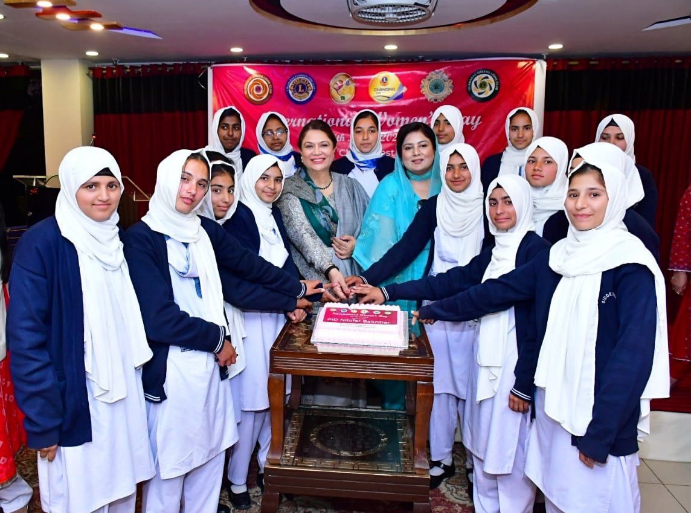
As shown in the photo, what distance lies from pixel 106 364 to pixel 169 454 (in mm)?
457

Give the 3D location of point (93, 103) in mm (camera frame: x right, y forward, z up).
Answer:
(-3001, 6566, 1823)

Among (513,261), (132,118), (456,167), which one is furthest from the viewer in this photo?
(132,118)

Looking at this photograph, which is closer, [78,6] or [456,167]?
[456,167]

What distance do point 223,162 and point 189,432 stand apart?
1114 millimetres

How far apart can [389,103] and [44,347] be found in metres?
4.50

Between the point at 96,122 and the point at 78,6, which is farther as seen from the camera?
the point at 96,122

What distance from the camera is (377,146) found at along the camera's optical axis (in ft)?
11.3

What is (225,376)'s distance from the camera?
7.03 feet

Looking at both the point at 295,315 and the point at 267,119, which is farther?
the point at 267,119

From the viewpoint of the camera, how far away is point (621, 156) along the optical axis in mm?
2182

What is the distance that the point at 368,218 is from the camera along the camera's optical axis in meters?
2.88

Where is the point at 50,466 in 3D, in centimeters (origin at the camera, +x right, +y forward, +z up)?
(-91, 170, -65)

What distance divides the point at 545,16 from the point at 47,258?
405 centimetres

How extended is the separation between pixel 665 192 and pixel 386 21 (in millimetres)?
4433

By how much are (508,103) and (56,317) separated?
4.68m

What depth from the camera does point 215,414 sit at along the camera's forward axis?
2.08m

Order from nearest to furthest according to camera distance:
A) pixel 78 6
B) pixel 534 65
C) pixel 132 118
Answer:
pixel 78 6, pixel 534 65, pixel 132 118

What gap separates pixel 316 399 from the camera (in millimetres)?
2545

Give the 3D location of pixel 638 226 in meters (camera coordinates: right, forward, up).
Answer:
(1.22, 2.29, 0.13)

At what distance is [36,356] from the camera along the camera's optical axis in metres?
1.60

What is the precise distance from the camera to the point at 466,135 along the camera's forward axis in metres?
5.41

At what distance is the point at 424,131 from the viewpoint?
2.81 meters
